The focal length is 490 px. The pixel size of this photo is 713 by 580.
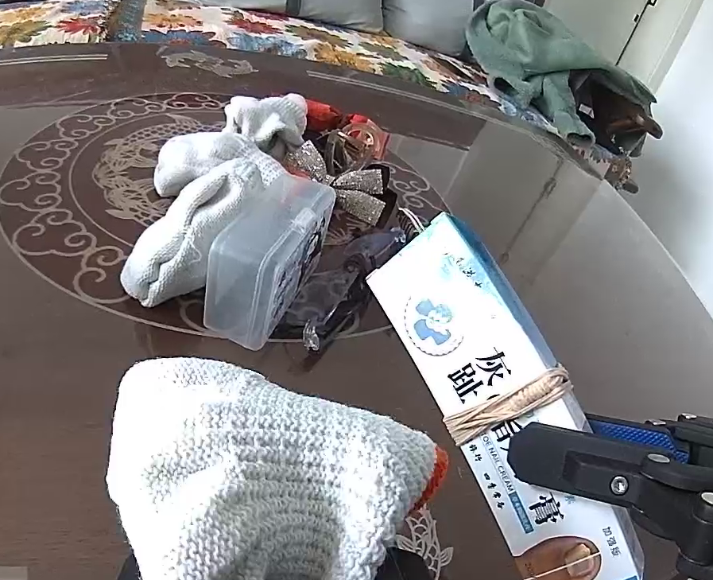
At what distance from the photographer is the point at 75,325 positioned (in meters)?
0.219

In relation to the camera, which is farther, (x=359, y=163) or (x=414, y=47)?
(x=414, y=47)

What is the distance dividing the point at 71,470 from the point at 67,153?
0.266 metres

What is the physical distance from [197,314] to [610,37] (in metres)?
2.790

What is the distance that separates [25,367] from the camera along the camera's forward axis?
7.53 inches

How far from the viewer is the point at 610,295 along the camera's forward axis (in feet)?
1.506

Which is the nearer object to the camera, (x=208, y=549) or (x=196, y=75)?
(x=208, y=549)

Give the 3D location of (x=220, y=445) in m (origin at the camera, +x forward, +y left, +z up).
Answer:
(0.084, 0.025, -0.029)

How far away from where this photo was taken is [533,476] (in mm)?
137

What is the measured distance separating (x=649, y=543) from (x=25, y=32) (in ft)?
3.836

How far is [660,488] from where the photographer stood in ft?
0.342

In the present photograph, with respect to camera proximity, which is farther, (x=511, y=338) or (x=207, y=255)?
(x=207, y=255)

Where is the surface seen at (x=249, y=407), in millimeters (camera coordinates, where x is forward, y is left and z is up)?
(93, 21, -23)

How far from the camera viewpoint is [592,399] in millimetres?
326

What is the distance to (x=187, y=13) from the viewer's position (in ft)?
3.212

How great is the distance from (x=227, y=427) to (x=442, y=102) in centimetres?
72.1

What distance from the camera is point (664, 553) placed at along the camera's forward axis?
25.0 centimetres
